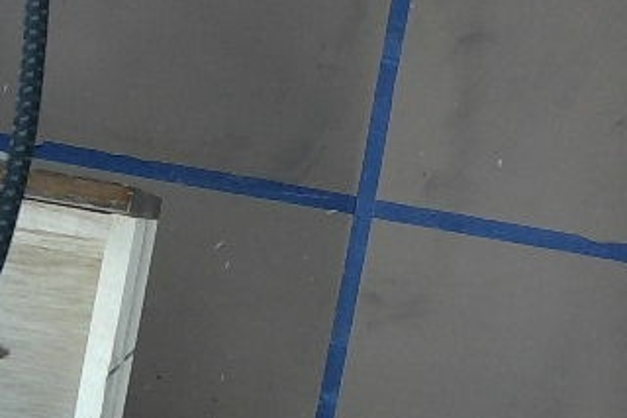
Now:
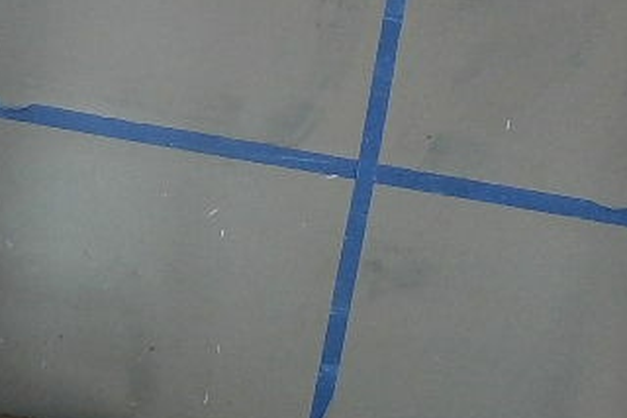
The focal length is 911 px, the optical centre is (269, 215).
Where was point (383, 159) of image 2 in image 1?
[380, 195]
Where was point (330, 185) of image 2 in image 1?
[330, 220]
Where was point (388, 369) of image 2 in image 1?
[386, 397]
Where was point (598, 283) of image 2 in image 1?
[587, 315]
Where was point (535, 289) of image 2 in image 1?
[527, 320]
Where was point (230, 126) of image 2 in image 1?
[234, 163]
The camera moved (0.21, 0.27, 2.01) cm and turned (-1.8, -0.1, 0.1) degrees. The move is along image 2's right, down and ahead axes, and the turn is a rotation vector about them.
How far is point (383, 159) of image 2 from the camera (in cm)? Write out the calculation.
Match in image 1: (380, 195)
Lens distortion: small
Without the rotation = (380, 195) rotated by (1.8, 0.1, -0.1) degrees = (382, 166)
Shift in y = 166 − 159 = 7 px, too small to triangulate
Depth by eye ≈ 45.9 cm
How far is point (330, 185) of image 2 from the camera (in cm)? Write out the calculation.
Match in image 1: (330, 220)
Lens distortion: small
Without the rotation = (330, 220) rotated by (1.8, 0.1, -0.1) degrees = (332, 191)
Shift in y = 191 − 185 = 6 px, too small to triangulate
Depth by eye ≈ 46.0 cm
